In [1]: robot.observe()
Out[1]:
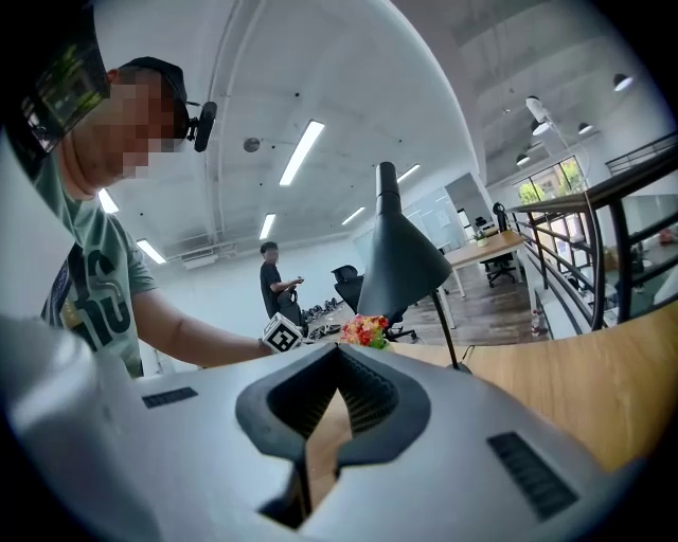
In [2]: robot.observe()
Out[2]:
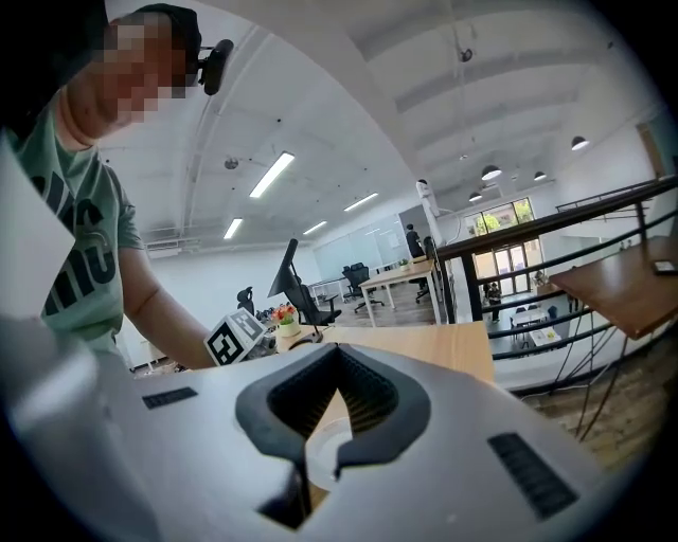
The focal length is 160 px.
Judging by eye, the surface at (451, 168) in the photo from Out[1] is 3.66 metres from the camera.
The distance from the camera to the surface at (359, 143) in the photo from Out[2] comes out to 3.16 metres.
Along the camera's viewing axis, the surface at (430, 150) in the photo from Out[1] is 3.92 metres out.
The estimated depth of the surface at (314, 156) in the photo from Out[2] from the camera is 3.22 metres.
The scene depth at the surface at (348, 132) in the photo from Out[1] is 2.73 metres.
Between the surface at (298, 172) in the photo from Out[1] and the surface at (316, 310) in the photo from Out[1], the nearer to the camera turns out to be the surface at (298, 172) in the photo from Out[1].
